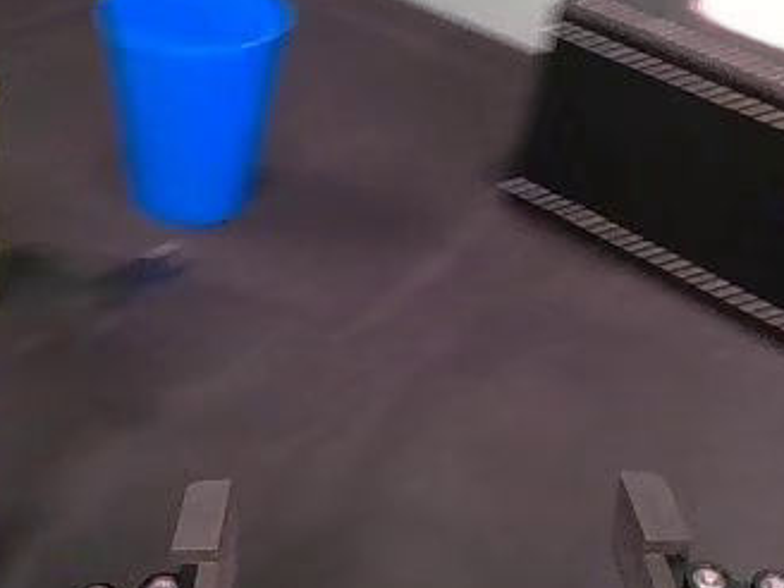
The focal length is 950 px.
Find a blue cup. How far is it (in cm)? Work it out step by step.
Position in the image: (178, 147)
Edge pixels: (120, 113), (277, 81)
Span in the image = √((277 − 120)² + (113 − 81)²) = 160 px
Actual span ≈ 5.8 cm
Distance = focal length × actual span / span in the image = 950 × 5.8 / 160 = 34.4 cm
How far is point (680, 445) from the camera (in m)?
0.310
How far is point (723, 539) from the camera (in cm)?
28.2
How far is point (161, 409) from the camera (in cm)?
29.2
